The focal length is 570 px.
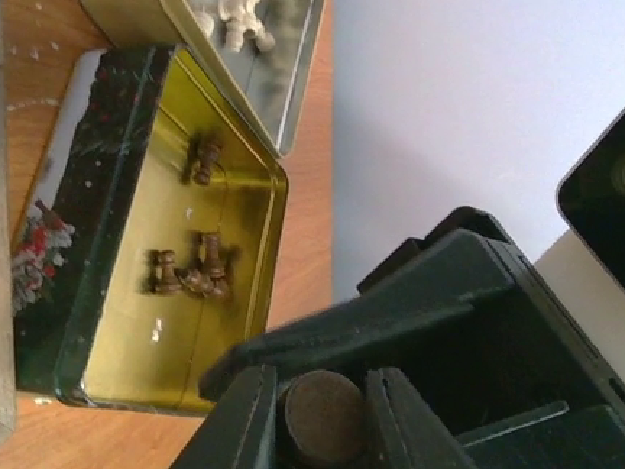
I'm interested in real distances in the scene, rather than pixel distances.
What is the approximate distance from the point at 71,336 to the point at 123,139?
8.8 centimetres

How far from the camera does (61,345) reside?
0.745 feet

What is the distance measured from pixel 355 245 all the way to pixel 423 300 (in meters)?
0.66

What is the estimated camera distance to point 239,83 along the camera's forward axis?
44.1 cm

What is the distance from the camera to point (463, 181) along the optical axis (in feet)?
2.40

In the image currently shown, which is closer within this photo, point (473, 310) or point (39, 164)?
point (473, 310)

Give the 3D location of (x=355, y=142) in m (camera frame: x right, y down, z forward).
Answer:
(0.058, -0.125, 0.766)

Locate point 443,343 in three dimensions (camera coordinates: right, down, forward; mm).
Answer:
(34, 28, 150)

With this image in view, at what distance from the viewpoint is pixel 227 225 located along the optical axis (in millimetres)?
425

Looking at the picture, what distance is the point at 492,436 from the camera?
0.11 meters

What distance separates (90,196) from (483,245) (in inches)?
6.88

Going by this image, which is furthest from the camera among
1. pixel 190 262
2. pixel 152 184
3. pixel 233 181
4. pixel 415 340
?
pixel 233 181

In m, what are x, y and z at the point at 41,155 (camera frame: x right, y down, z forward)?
(-0.127, -0.037, 0.261)

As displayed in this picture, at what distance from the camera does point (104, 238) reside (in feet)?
0.78

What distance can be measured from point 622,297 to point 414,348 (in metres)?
0.06

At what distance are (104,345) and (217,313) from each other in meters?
0.11

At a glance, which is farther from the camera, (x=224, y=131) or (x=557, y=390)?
(x=224, y=131)

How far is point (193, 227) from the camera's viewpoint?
39.3 cm

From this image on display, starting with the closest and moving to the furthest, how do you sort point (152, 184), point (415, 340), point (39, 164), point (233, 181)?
point (415, 340)
point (39, 164)
point (152, 184)
point (233, 181)

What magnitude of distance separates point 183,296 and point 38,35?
19.2 cm

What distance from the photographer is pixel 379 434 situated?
76 mm

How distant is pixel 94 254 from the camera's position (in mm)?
237

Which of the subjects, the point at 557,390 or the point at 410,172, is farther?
the point at 410,172
